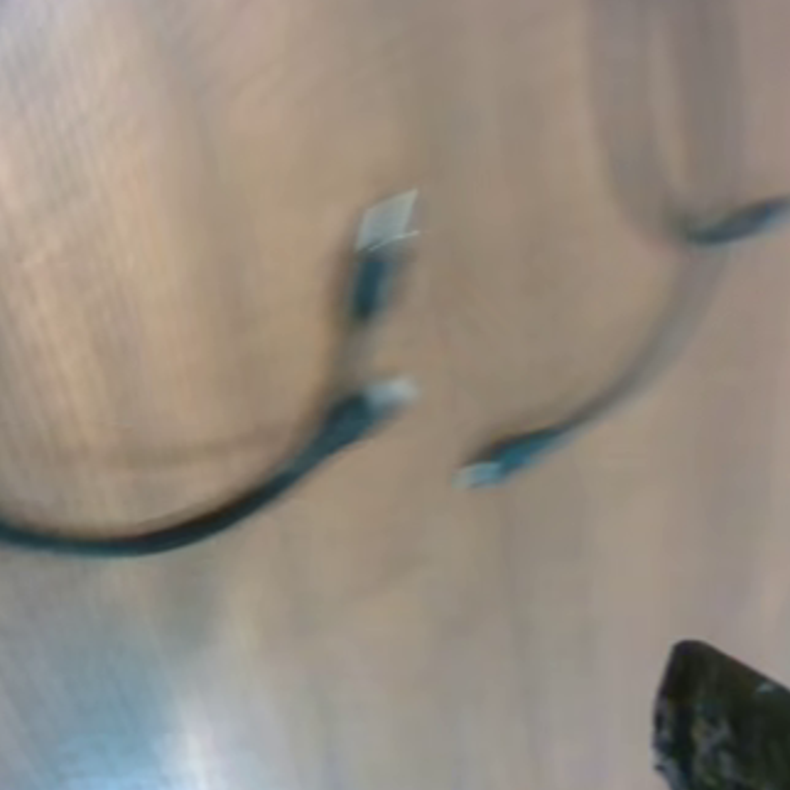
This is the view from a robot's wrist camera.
Question: How much further along its pointing direction must the tool tip go to reach the level of the small plug seen at <516, 452>? A rough figure will do.
Answer: 18 cm along the approach axis.

Question: How big is the sideways gap from the hand to the small plug seen at <516, 452>, and which way? A rough figure will do.
Answer: My estimate is 8 cm right.

